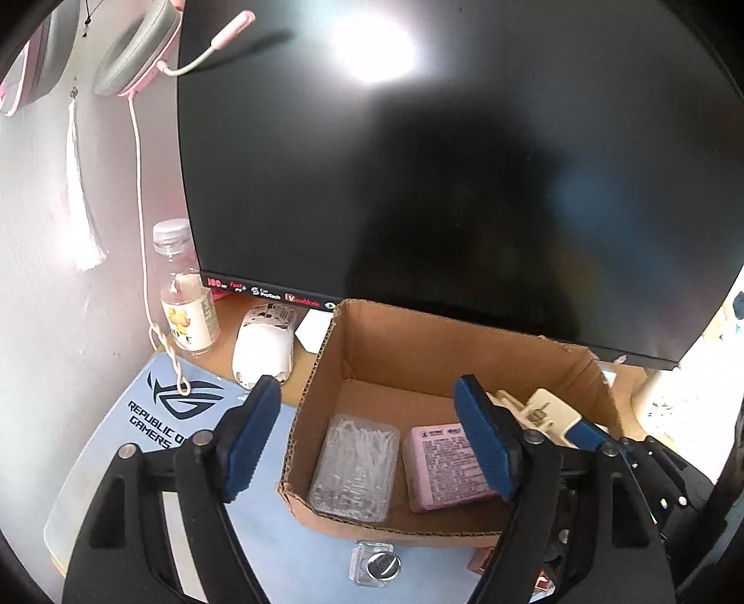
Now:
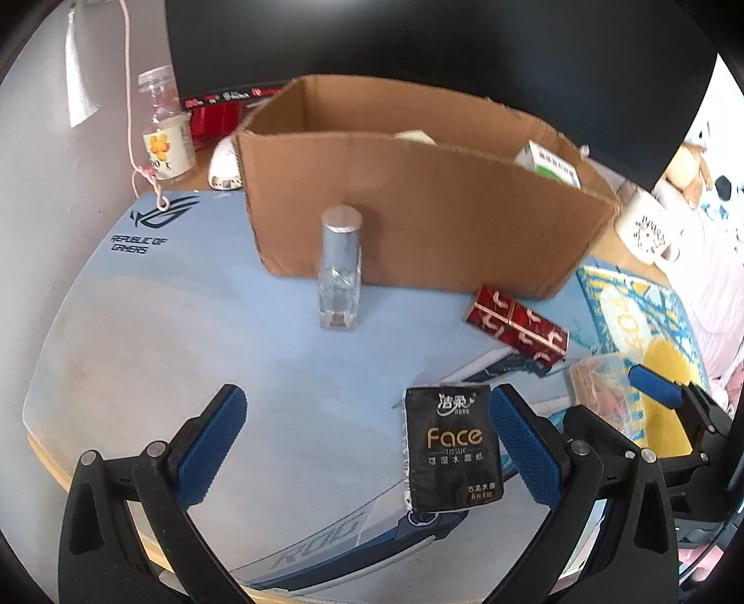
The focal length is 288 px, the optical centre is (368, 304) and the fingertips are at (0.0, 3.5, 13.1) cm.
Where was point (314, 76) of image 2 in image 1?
[359, 302]
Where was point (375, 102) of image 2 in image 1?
[420, 340]
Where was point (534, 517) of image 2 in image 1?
out of view
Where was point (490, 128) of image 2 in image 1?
[534, 366]
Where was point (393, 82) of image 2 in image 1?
[442, 319]
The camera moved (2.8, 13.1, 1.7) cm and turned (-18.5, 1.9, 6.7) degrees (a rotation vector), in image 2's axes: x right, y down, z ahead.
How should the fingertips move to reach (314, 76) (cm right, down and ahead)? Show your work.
Same point in image 1: (359, 302)
Lens distortion: too large to triangulate
Estimated depth ≈ 19.1 cm
Right of the camera ≈ -4.7 cm
Down from the camera ≈ -20.0 cm
From the fingertips = (right, down, depth) − fingertips = (-4.7, -20.0, 19.1) − (0.0, 3.5, 13.1) = (-4.7, -23.5, 6.0) cm
Would closing now pinch that exact spot? no
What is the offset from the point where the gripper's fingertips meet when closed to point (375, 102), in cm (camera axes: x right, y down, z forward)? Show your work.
Same point in image 1: (420, 340)
Lens distortion: too large to triangulate
Estimated depth ≈ 21.2 cm
Right of the camera ≈ 0.6 cm
Down from the camera ≈ -18.1 cm
From the fingertips = (right, down, depth) − fingertips = (0.6, -18.1, 21.2) − (0.0, 3.5, 13.1) = (0.6, -21.6, 8.1) cm
Would closing now pinch that exact spot? no
